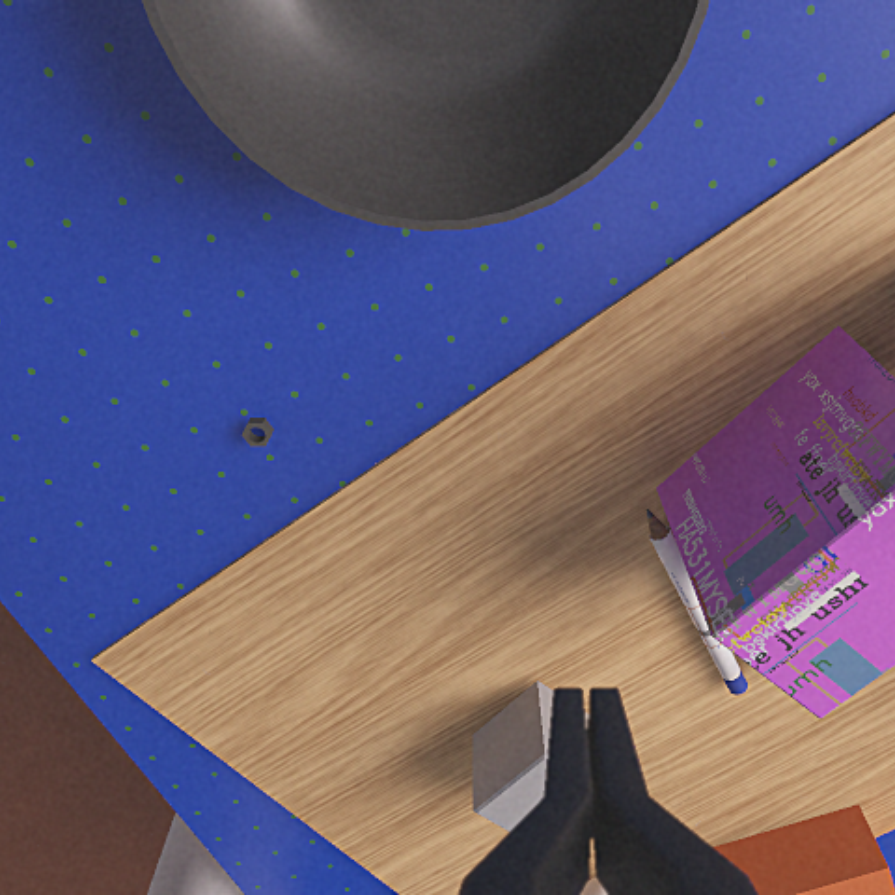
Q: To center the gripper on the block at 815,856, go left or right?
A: right
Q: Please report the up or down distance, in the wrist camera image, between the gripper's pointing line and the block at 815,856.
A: down 27.6 cm
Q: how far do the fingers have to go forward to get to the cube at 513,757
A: approximately 16.8 cm
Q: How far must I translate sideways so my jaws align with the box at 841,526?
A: right 8.5 cm
